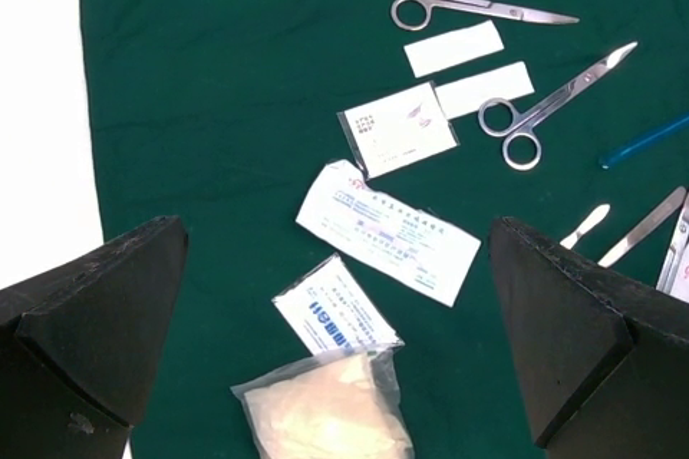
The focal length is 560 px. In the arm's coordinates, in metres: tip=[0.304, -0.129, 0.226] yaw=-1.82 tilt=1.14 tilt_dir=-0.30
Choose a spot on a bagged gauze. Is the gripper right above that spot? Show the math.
Bagged gauze: at (325, 429)
Going straight down, the gripper lands at: (312, 273)
Error right in the image ≈ 0.009 m
Error up in the image ≈ -0.087 m
Image right, in the arm's axes = (cos(yaw), sin(yaw)) = (cos(-1.82), sin(-1.82)) = (-0.247, -0.969)
Image up, in the arm's axes = (-sin(yaw), cos(yaw)) = (0.969, -0.247)
Move = error right × image right + error up × image up = 0.009 × (-0.247, -0.969) + (-0.087) × (0.969, -0.247) = (-0.087, 0.013) m
Target = tip + move = (0.304, -0.129) + (-0.087, 0.013) = (0.217, -0.116) m
Length of the move = √((-0.087)² + 0.013²) = 0.088 m
Lined up (within 0.02 m)? 0.088 ≥ 0.02, so no
